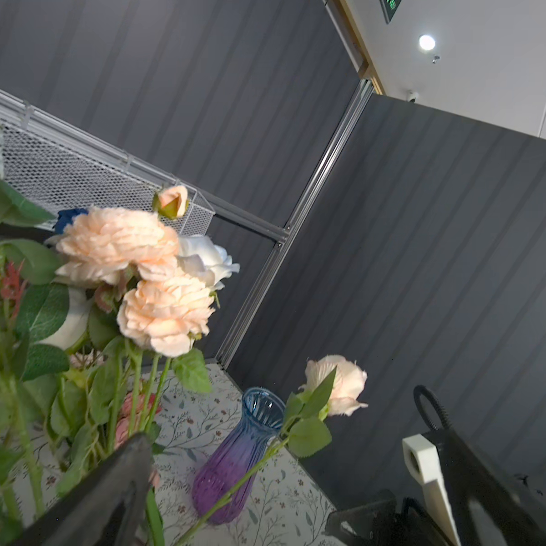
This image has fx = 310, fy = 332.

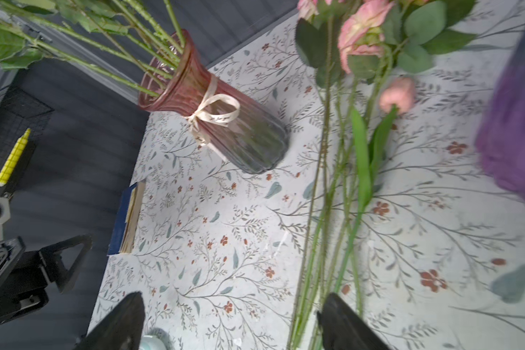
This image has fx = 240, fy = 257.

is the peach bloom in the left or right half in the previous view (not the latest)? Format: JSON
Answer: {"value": "left"}
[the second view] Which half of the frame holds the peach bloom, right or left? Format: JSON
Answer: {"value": "right"}
